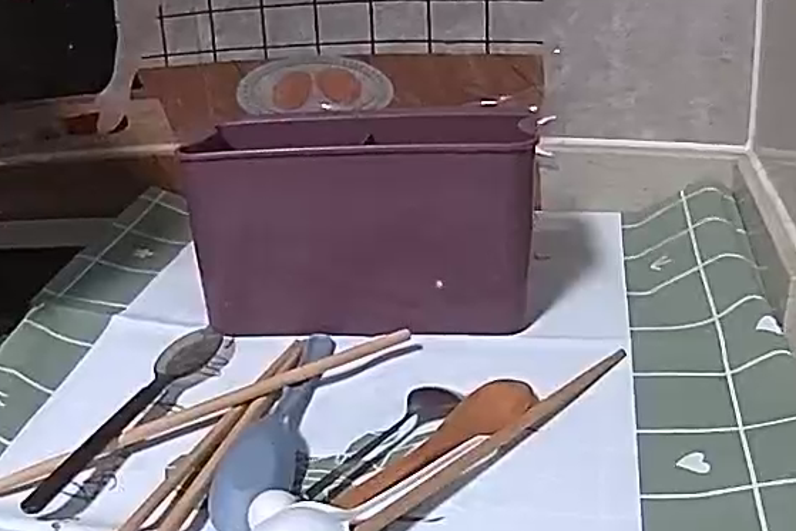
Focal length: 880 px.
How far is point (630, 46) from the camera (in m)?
0.564
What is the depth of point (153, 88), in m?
0.630
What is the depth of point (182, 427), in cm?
41.6
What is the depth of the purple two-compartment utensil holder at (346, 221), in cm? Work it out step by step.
True span ≈ 18.3 cm
Opposite edges: (191, 220), (533, 220)
Span in pixels = 533 − 191 = 342 px
Depth = focal length × true span / span in pixels = 880 × 18.3 / 342 = 47.1 cm
